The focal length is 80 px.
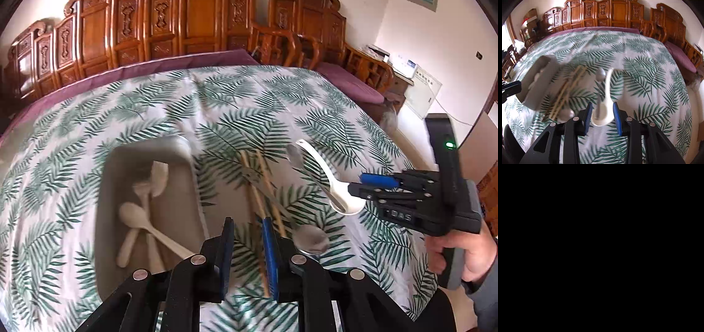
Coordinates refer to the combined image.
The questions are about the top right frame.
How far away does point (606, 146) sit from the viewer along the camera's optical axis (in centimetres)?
12.5

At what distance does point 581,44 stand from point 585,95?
0.984 ft

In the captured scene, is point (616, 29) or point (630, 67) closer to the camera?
point (630, 67)

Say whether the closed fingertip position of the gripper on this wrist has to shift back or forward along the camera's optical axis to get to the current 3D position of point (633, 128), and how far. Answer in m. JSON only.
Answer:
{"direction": "back", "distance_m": 0.066}

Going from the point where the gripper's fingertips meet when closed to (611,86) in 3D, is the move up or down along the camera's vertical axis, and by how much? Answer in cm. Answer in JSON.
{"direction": "up", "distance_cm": 3.3}

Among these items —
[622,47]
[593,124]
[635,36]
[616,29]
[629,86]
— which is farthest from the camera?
[616,29]

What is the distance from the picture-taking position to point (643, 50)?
0.31 meters

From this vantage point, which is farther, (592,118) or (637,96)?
(637,96)

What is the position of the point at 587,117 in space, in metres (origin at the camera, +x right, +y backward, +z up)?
(-0.018, -0.087, -0.039)

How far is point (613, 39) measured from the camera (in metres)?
0.37

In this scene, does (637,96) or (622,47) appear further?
(622,47)

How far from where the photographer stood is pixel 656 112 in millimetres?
155

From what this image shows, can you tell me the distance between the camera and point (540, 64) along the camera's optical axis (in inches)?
10.09

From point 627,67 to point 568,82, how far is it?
193mm

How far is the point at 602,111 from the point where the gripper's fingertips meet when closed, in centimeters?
4.7

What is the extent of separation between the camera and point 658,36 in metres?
0.51

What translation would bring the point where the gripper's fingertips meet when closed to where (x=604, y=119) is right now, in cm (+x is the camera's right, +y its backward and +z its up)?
(0.4, -3.0, -3.9)

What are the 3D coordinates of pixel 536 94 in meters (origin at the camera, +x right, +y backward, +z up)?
(-0.198, -0.171, -0.027)

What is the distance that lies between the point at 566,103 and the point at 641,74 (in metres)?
0.24

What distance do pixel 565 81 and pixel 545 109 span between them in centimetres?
10.9

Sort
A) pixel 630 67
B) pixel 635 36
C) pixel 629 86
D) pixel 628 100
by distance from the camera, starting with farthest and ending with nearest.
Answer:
pixel 635 36
pixel 630 67
pixel 629 86
pixel 628 100

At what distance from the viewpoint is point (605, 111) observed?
0.17m

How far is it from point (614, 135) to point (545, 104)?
0.676ft

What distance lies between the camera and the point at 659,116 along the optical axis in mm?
148

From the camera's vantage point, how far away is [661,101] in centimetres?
17.0

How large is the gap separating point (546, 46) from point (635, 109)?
0.68 metres

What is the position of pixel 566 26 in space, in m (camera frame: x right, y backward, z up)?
(-0.653, -1.018, 1.068)
